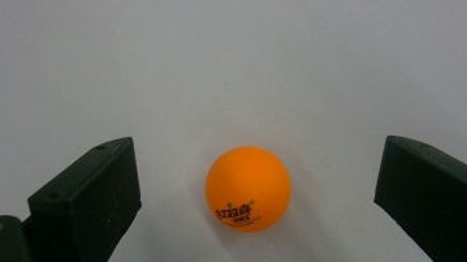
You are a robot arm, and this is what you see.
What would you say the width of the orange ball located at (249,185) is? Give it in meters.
It's about 0.037 meters across.
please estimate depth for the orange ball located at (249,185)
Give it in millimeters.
About 116 millimeters.
